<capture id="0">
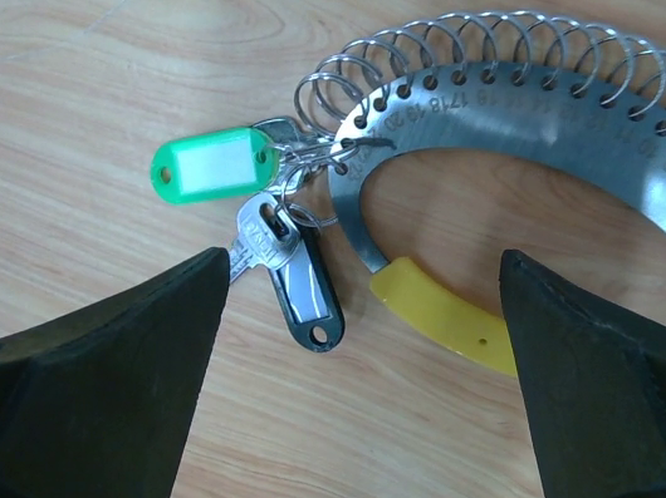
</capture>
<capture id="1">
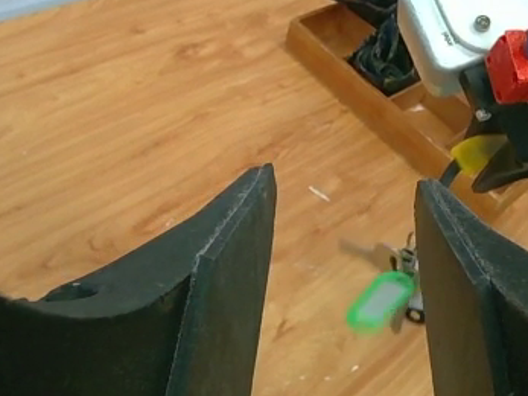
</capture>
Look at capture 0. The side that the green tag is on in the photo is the left.
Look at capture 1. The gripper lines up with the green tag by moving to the right.
